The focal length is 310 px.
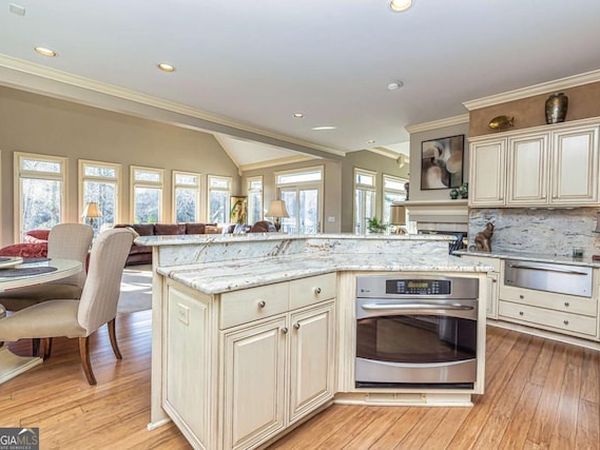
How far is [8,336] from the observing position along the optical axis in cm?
204

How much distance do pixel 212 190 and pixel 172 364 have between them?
8490mm

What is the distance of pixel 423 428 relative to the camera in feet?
5.69

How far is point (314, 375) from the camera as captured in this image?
1764 millimetres

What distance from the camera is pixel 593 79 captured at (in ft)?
9.89

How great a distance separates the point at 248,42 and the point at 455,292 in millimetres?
2562

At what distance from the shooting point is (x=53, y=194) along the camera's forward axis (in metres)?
7.00

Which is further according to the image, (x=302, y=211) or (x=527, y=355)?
(x=302, y=211)

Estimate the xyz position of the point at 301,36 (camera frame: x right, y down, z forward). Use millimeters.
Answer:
(14, -1562, 2552)

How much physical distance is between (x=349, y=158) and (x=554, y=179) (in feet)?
16.1

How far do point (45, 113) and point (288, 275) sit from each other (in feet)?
26.2

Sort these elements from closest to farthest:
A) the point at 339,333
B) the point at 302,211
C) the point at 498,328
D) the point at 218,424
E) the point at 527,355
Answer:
the point at 218,424 → the point at 339,333 → the point at 527,355 → the point at 498,328 → the point at 302,211

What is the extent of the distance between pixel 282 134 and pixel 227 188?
4.76 metres

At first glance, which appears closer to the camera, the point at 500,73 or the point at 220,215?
the point at 500,73

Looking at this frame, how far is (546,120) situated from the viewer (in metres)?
3.24

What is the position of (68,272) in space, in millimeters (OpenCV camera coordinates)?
(-1644, 337, 2243)

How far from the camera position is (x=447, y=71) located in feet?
10.1

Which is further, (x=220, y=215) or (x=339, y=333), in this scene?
(x=220, y=215)

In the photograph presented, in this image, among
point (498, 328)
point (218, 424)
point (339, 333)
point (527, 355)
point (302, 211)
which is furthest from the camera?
point (302, 211)

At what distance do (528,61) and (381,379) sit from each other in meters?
3.13

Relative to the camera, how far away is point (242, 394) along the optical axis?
1.43 meters

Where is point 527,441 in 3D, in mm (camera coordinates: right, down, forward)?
(1231, 1166, 1625)

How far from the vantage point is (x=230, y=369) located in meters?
1.37
